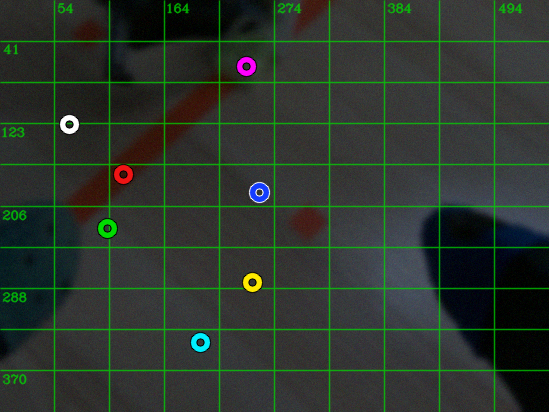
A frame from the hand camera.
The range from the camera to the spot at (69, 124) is 329 millimetres.
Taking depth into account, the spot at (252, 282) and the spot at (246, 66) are 148 millimetres apart.
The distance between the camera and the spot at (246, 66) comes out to 330 millimetres.
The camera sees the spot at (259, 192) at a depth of 319 millimetres.
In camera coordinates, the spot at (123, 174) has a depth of 319 millimetres.
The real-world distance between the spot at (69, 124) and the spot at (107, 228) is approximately 82 millimetres.
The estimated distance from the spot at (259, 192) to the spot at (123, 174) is 92 millimetres.
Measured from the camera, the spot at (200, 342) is 286 millimetres away.
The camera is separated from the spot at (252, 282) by 299 millimetres.
